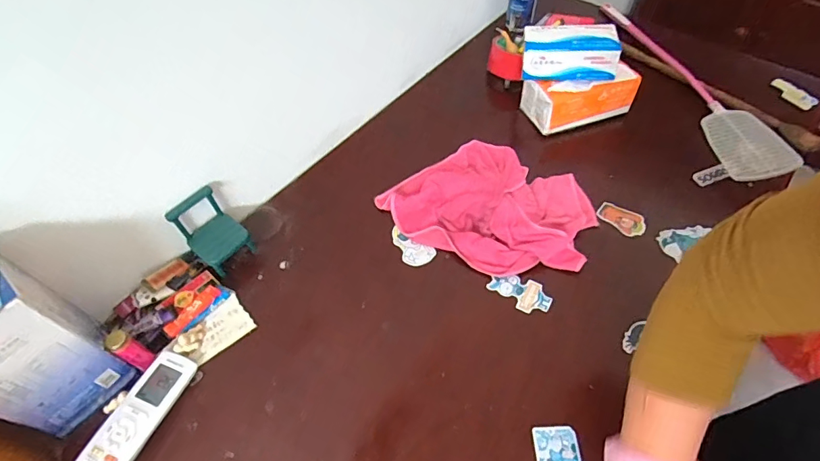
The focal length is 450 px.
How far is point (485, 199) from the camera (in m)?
0.639
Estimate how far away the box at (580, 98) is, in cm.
75.4
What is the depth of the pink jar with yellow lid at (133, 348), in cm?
52.1
